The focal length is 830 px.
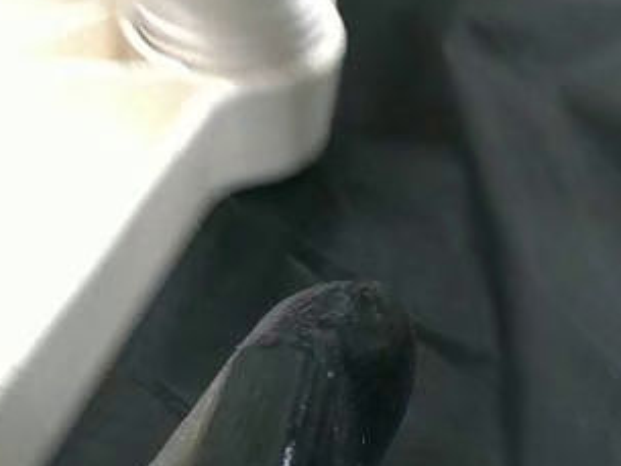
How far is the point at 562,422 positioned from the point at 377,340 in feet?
0.317

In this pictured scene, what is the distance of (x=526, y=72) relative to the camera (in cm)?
25.8

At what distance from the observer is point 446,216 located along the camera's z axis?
0.697 feet

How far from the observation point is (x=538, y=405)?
0.564 ft

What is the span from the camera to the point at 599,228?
21.2 cm

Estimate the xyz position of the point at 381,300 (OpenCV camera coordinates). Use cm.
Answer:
(0.8, 0.8, 9.6)

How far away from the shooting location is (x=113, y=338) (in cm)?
17.7

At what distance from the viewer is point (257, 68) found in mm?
202

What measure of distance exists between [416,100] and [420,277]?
67 mm

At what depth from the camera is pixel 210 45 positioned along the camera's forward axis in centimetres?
20.0

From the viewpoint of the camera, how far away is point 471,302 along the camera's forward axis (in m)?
0.193

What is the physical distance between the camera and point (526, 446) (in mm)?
165

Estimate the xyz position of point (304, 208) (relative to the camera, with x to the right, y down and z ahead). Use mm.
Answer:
(-1, -6, 214)

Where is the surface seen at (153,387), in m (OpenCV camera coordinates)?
(-0.031, 0.032, 0.176)

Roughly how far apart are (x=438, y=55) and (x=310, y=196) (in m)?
0.074
